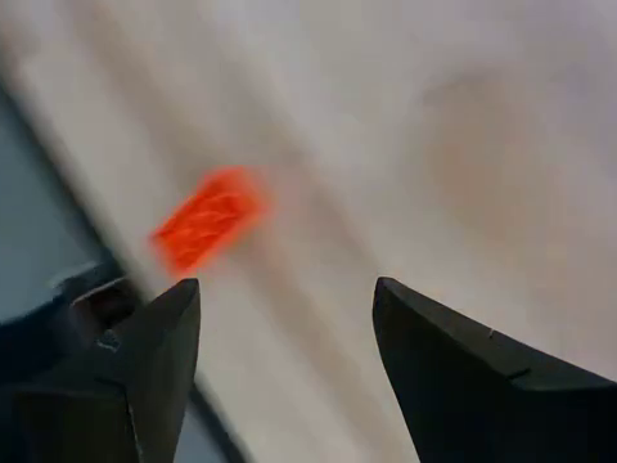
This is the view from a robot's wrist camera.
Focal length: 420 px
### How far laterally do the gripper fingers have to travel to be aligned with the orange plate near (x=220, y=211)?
1.2 inches left

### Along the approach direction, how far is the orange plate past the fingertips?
4.6 inches

